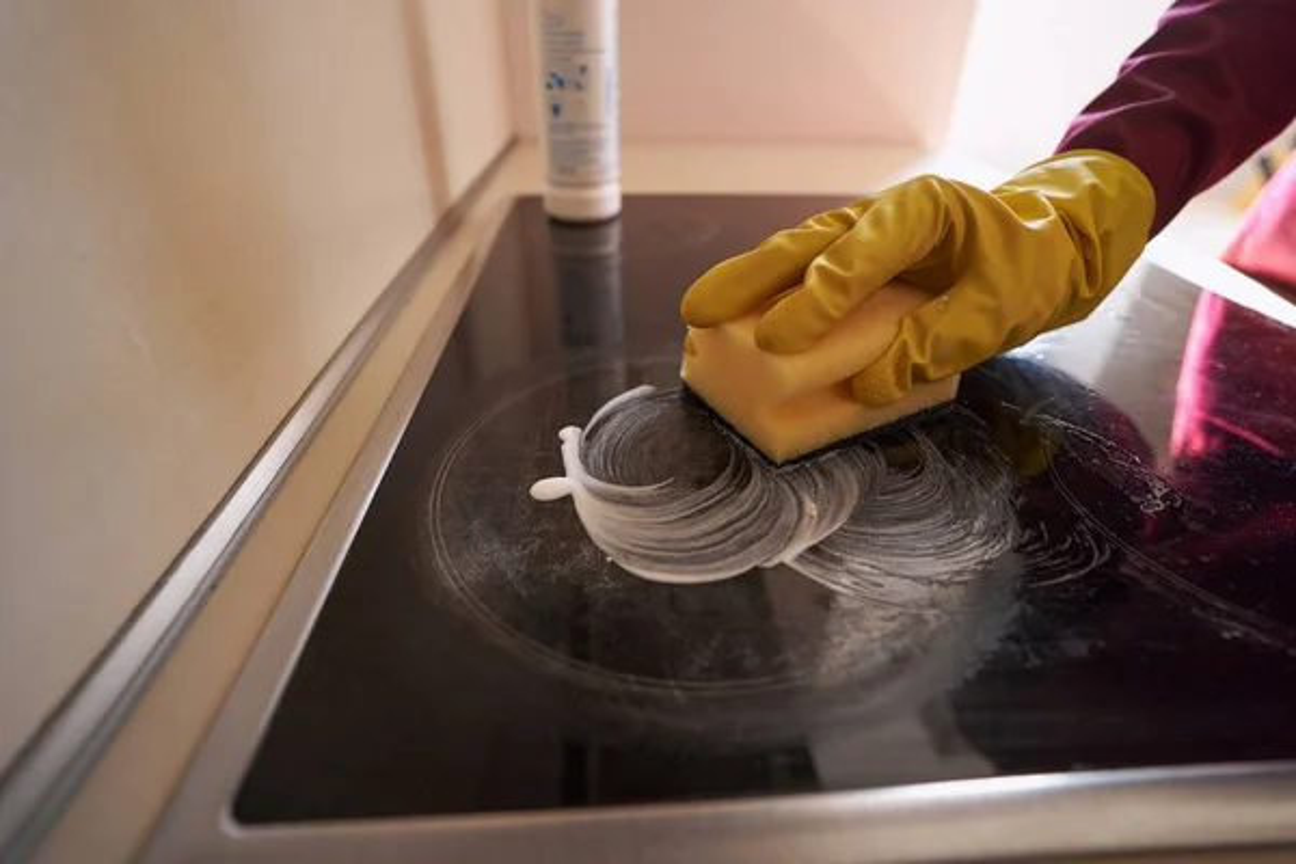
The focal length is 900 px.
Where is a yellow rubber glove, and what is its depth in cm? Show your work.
Pixel: (945, 255)
Endpoints: (685, 320), (1152, 217)
Size in pixels = √((1152 - 685)² + (320 - 217)²) = 478 px
Actual size ≈ 19.4 cm
Distance = focal length × actual size / size in pixels = 900 × 19.4 / 478 = 36.5 cm
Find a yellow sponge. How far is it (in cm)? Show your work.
Pixel: (804, 379)
Endpoints: (694, 392), (957, 376)
Size in pixels = √((957 - 694)² + (392 - 376)²) = 263 px
Actual size ≈ 10.3 cm
Distance = focal length × actual size / size in pixels = 900 × 10.3 / 263 = 35.2 cm
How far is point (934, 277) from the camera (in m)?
0.393
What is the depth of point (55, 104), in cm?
25.5
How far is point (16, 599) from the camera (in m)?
0.235
